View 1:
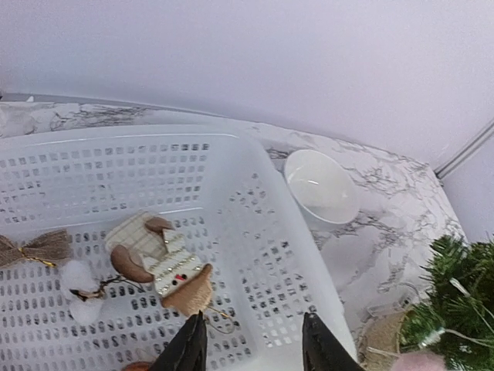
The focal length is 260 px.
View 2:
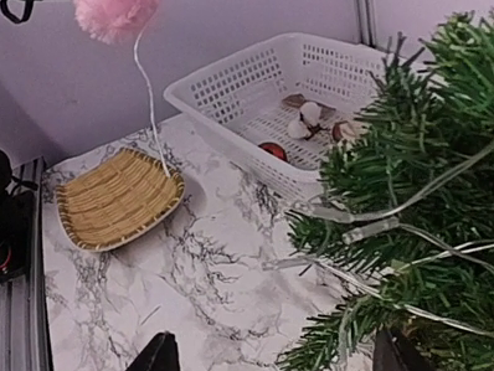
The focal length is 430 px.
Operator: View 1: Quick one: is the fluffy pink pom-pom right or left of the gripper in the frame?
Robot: right
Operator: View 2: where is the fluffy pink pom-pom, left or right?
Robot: left
